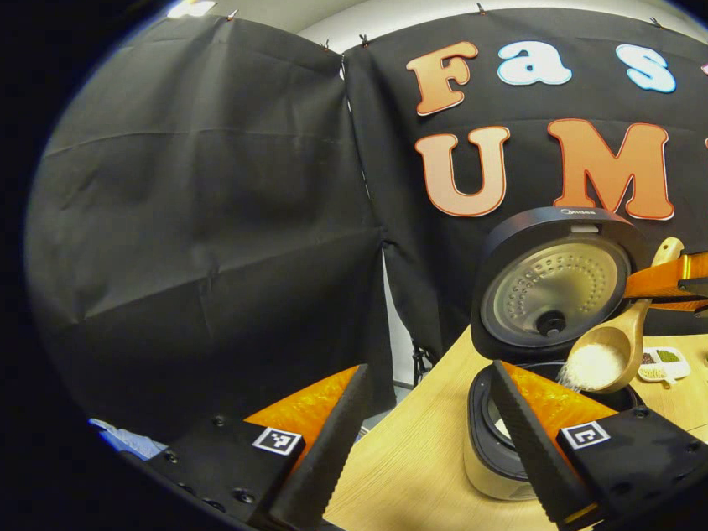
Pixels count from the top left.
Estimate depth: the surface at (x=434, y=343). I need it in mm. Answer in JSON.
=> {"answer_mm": 1115}
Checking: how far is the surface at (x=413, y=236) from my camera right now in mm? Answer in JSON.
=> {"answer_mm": 999}
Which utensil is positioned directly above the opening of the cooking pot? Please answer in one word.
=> Ladle
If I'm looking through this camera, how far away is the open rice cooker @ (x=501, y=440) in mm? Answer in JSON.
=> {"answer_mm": 191}
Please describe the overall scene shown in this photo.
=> A gripper with black and orange jaws is in the foreground, facing a table that holds an appliance with its lid raised. A wooden ladle held by another orange gripper is pouring white grains into the appliance. Black curtains hang behind the table, with large decorative letters attached to them.
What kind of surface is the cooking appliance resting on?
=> It is resting on a light wooden tabletop.
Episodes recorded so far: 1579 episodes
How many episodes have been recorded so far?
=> 1579 episodes
